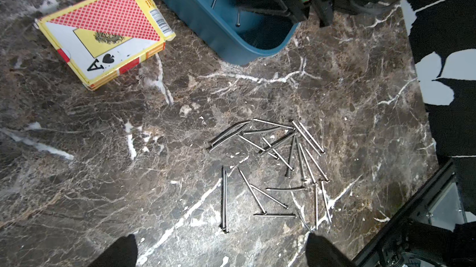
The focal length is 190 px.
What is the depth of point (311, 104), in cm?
33.0
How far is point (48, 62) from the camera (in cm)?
18.6
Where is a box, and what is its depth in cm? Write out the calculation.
Location: (106, 33)
Endpoints: (61, 57), (154, 3)
Size in the image = sqrt((154 - 61)**2 + (57 - 3)**2) = 108 px
Physical size ~ 10.6 cm
Depth = focal length * physical size / size in the image = 190 * 10.6 / 108 = 18.6 cm
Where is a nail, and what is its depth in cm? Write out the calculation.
Location: (248, 186)
Endpoints: (238, 168), (265, 213)
Size in the image = sqrt((265 - 238)**2 + (213 - 168)**2) = 52 px
Physical size ~ 7.4 cm
Depth = focal length * physical size / size in the image = 190 * 7.4 / 52 = 27.0 cm
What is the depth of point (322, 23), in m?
0.22
